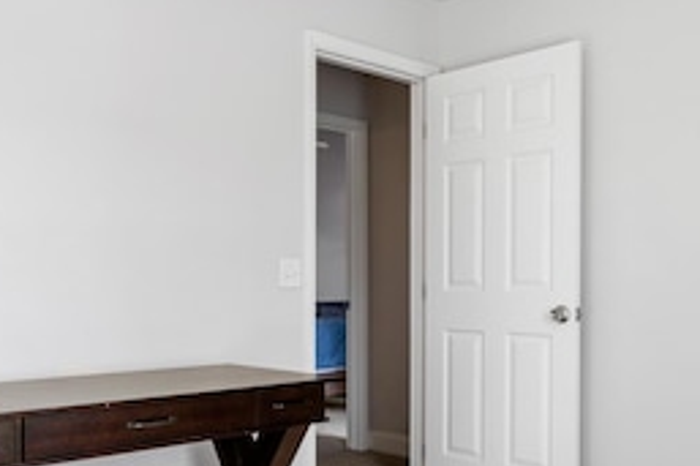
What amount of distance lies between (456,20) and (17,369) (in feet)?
8.75

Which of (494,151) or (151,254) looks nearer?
(151,254)

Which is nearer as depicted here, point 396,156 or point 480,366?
point 480,366

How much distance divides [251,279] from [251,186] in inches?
14.4

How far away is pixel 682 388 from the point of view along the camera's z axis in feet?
10.8

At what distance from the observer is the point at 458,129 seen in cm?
391

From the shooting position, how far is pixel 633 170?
3.48 m

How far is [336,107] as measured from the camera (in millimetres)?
5053

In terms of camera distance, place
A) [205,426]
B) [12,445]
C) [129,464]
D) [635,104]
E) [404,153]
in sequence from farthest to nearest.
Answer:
[404,153], [635,104], [129,464], [205,426], [12,445]

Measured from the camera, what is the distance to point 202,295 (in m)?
3.04

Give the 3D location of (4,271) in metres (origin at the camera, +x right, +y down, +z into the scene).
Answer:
(-1.09, 0.12, 2.47)

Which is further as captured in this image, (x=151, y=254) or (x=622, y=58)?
(x=622, y=58)

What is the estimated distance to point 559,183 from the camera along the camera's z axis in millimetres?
3555

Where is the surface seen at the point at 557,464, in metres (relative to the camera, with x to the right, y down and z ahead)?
(0.85, 0.97, 3.48)

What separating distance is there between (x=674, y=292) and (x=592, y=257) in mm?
365

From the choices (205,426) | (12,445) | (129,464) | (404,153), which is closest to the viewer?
(12,445)

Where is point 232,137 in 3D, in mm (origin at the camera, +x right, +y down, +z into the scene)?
(-466, -364, 3182)

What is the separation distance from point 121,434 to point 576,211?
2.18 meters

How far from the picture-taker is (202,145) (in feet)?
10.1

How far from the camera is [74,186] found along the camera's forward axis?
267 cm

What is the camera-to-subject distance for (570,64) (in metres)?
3.56

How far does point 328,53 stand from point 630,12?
1.22 meters

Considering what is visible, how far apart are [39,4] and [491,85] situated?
201 centimetres
